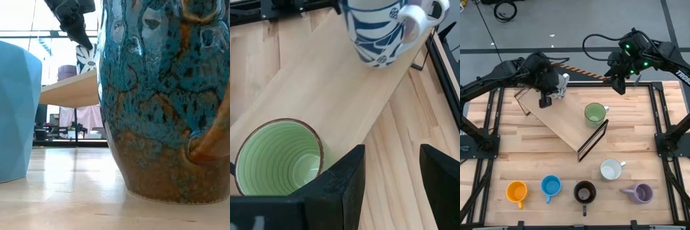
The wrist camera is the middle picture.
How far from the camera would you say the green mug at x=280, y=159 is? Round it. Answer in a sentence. The camera is 0.27 metres from the green mug at x=280, y=159.
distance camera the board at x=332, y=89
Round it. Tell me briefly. Somewhere near 0.36 metres.
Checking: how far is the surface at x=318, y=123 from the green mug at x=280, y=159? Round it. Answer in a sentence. It comes to 0.09 metres.
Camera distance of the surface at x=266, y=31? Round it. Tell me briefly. Roughly 0.64 metres from the viewpoint.
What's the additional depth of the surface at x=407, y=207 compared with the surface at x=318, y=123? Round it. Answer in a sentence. It's 0.06 metres farther away.
